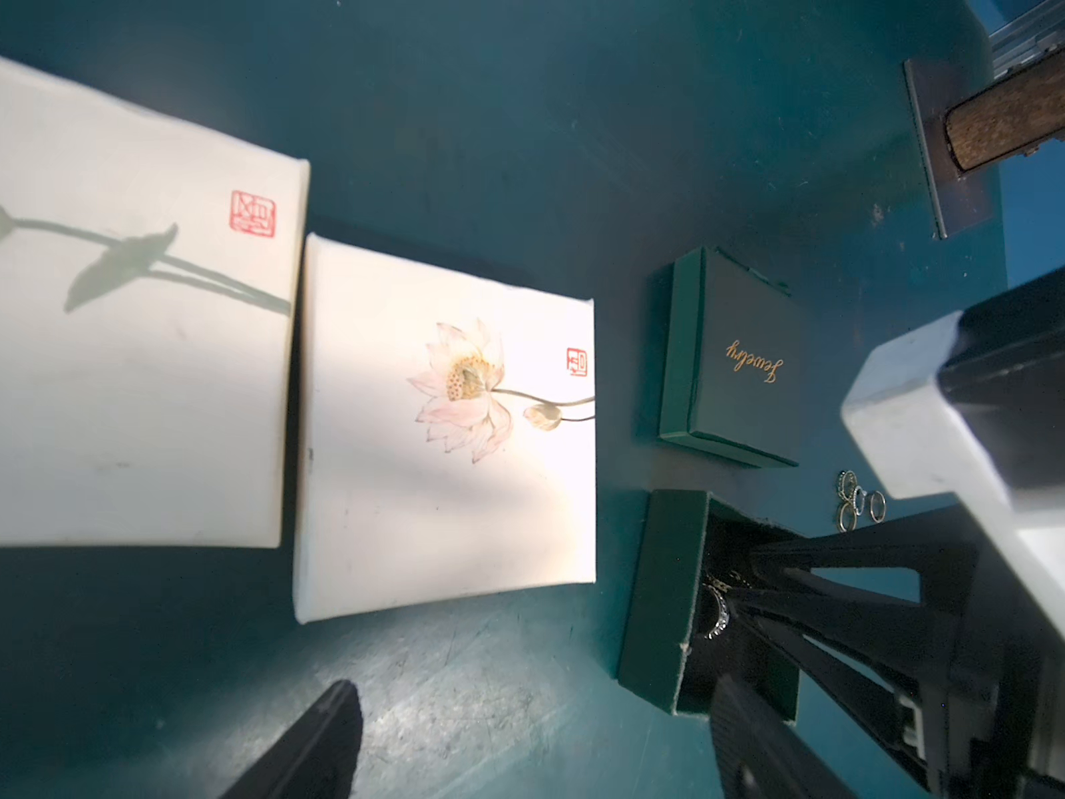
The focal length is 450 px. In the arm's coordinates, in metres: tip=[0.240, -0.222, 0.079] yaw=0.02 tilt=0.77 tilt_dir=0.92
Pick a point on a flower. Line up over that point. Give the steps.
Flower: pixel (462, 414)
Going straight down, the gripper lands at: (435, 601)
Error right in the picture: about -0.006 m (as if seen from straight overhead; perspective puts the point's pixel right of the landing spot)
Error up in the picture: about 0.056 m
Picture right, in the arm's axes = (cos(yaw), sin(yaw)) = (cos(0.02), sin(0.02)) = (1.000, 0.020)
Picture up, in the arm's axes = (-sin(yaw), cos(yaw)) = (-0.020, 1.000)
Move = error right * picture right + error up * picture up = -0.006 * (1.000, 0.020) + 0.056 * (-0.020, 1.000) = (-0.007, 0.056) m
Target = tip + move = (0.240, -0.222) + (-0.007, 0.056) = (0.233, -0.166) m
Length of the move = sqrt((-0.007)^2 + 0.056^2) = 0.056 m
Lined up already (within 0.02 m)? 0.056 >= 0.02, so no
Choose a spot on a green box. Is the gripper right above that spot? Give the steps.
Green box: pixel (733, 361)
Going straight down, the gripper lands at: (435, 601)
Error right in the picture: about 0.130 m
Error up in the picture: about 0.088 m
Picture right, in the arm's axes = (cos(yaw), sin(yaw)) = (cos(0.02), sin(0.02)) = (1.000, 0.020)
Picture up, in the arm's axes = (-sin(yaw), cos(yaw)) = (-0.020, 1.000)
Move = error right * picture right + error up * picture up = 0.130 * (1.000, 0.020) + 0.088 * (-0.020, 1.000) = (0.128, 0.091) m
Target = tip + move = (0.240, -0.222) + (0.128, 0.091) = (0.368, -0.131) m
Length of the move = sqrt(0.128^2 + 0.091^2) = 0.157 m
Lined up (within 0.02 m)? 0.157 >= 0.02, so no
